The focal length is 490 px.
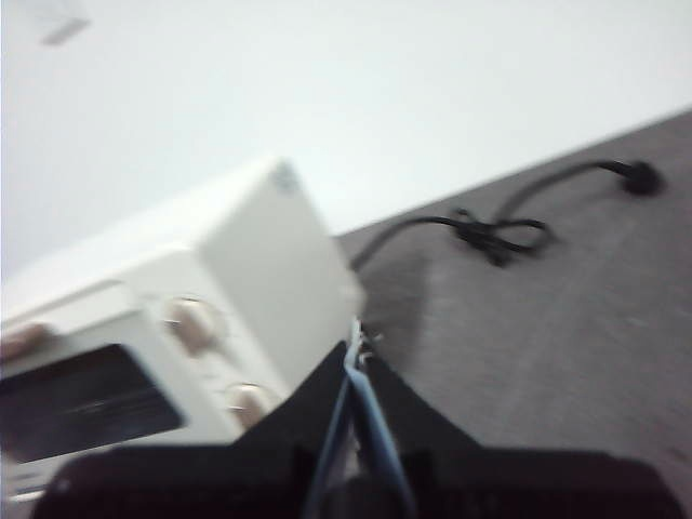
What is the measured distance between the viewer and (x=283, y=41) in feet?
2.30

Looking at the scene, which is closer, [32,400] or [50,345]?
[50,345]

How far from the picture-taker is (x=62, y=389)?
1.270 feet

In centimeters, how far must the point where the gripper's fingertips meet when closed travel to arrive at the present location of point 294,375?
23.4

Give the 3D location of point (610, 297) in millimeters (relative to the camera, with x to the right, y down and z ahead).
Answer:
(209, 33, 401)

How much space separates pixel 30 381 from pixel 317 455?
405mm

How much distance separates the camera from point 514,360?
387mm

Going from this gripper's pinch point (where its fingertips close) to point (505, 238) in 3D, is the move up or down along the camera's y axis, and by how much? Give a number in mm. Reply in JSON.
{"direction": "up", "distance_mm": 49}

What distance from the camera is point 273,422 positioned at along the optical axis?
8.6 centimetres

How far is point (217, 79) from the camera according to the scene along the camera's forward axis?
2.446ft

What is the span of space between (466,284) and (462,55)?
342 mm

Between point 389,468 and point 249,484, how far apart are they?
36 millimetres

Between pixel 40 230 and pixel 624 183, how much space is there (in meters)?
1.01

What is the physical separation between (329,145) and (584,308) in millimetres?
485

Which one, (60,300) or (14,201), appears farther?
(14,201)

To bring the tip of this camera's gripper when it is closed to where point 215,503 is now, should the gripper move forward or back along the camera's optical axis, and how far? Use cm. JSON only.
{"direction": "back", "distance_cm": 8.1}

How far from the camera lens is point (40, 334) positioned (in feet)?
1.14

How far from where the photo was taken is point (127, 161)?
0.85 meters

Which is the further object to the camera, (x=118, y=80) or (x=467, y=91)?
(x=118, y=80)

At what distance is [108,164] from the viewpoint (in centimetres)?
85.7

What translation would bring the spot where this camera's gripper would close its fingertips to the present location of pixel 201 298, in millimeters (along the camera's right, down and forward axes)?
(-98, 1, 179)

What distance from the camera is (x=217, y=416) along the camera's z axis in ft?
1.19

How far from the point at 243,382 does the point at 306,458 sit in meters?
0.28

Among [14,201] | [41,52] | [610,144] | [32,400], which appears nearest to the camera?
[32,400]

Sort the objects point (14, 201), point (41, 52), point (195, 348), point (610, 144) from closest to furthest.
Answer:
1. point (195, 348)
2. point (610, 144)
3. point (41, 52)
4. point (14, 201)

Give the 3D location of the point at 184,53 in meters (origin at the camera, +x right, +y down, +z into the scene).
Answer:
(-0.255, -0.306, 0.734)

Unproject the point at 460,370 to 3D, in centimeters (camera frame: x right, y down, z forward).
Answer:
(8.8, 9.3, 40.5)
